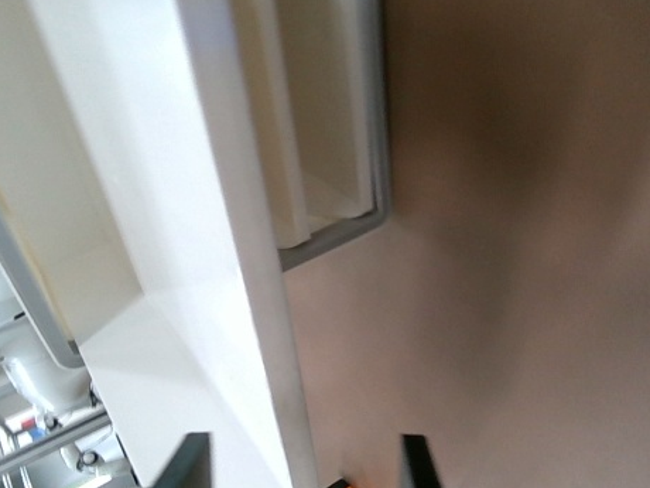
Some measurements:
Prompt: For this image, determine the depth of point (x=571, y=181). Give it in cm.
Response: 30.9 cm.

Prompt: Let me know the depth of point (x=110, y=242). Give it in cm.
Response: 39.1 cm.

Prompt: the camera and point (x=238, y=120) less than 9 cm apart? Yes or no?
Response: No.

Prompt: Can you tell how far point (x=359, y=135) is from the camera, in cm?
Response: 44.6 cm.

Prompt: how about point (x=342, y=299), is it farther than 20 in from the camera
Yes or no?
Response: Yes.

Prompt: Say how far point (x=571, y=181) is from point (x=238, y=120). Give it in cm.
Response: 22.3 cm.

